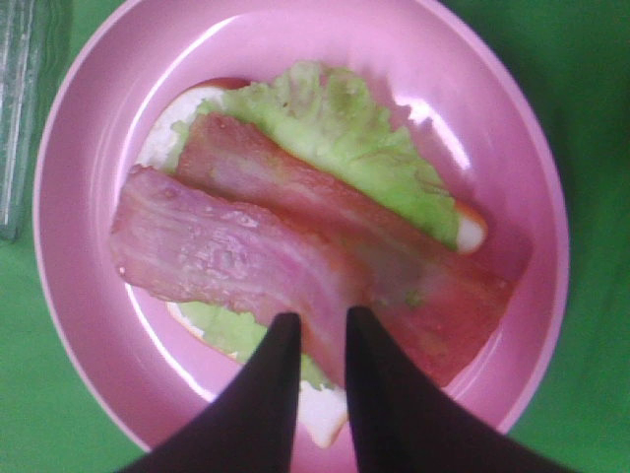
Tool tip moves 70mm along its heading. Still short of the plate at 152,374 afterwards? True or false?
=> True
What move in the plane at right angles to the fingers makes the tool tip face the plate at 152,374 head-on, in mm?
=> 73mm to the left, 75mm down
